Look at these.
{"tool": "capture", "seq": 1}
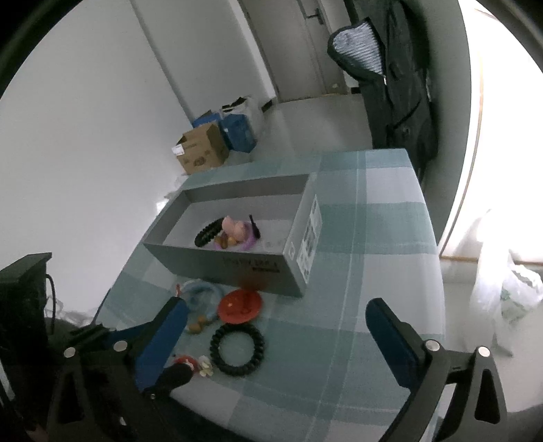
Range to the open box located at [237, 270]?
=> about 17.5 cm
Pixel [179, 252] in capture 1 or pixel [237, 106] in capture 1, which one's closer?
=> pixel [179, 252] in capture 1
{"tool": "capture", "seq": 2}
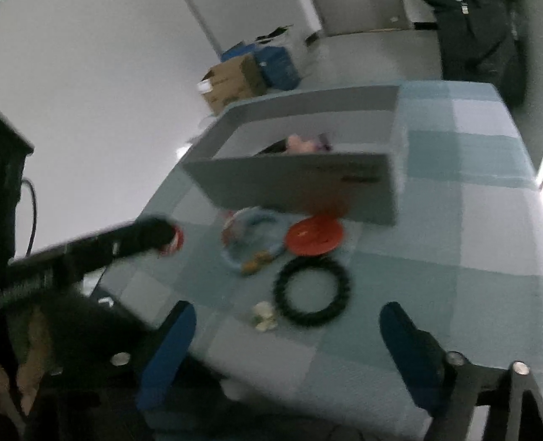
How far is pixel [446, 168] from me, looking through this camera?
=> about 17.5 cm
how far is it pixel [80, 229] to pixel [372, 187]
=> about 106.9 cm
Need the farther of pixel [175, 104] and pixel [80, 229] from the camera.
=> pixel [175, 104]
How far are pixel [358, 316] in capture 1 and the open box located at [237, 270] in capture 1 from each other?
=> about 10.6 cm
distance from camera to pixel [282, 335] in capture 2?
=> about 15.1 cm
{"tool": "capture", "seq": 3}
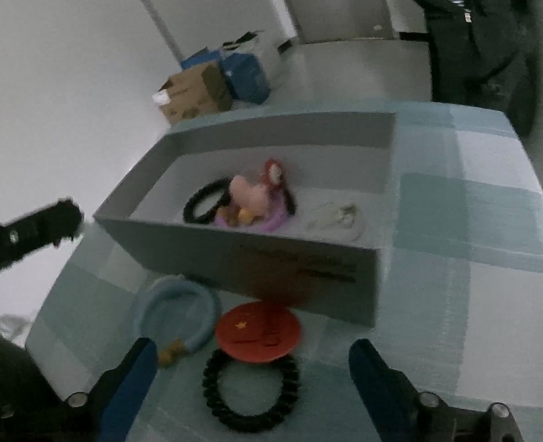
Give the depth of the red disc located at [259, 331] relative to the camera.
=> about 13.0 cm
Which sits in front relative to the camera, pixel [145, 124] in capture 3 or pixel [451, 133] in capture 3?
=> pixel [451, 133] in capture 3
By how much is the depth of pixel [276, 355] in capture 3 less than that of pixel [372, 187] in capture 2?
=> 2.9 cm
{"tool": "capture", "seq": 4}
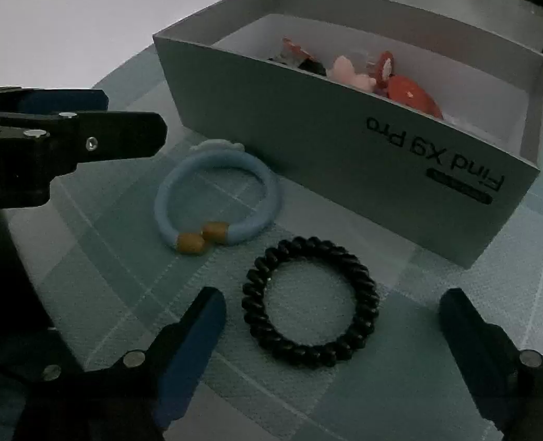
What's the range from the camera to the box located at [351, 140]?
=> about 10.6 cm
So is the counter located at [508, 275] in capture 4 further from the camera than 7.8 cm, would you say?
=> yes
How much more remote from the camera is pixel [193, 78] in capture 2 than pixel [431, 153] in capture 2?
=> about 93.6 cm
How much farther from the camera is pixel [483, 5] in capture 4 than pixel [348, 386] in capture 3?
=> 107.3 cm
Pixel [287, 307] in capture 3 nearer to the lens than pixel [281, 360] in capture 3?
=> no
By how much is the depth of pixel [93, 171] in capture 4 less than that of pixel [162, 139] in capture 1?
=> 92.2 cm
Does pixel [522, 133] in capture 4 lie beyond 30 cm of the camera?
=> no
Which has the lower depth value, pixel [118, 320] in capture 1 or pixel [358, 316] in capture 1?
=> pixel [358, 316] in capture 1
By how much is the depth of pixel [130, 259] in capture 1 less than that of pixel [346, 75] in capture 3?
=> 108.7 cm
